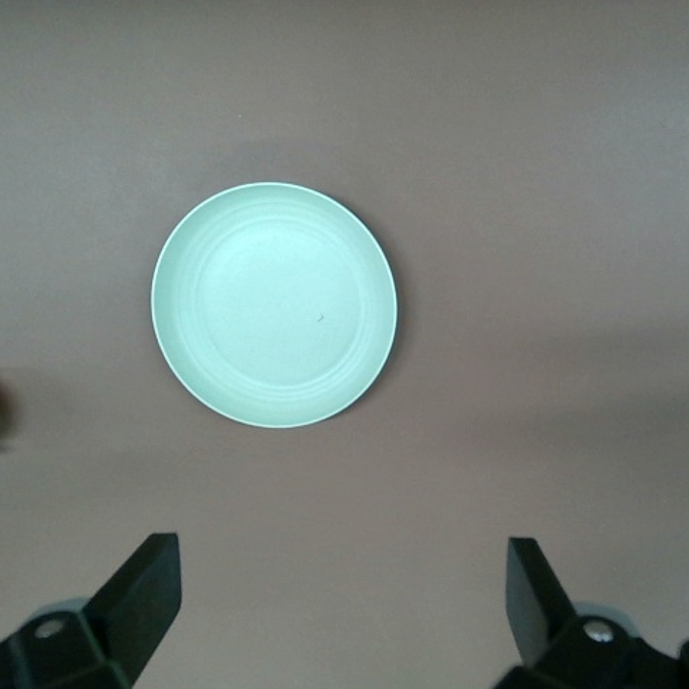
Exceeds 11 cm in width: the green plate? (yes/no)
yes

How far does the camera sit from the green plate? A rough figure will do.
Judging by eye, the green plate is 53 cm from the camera.

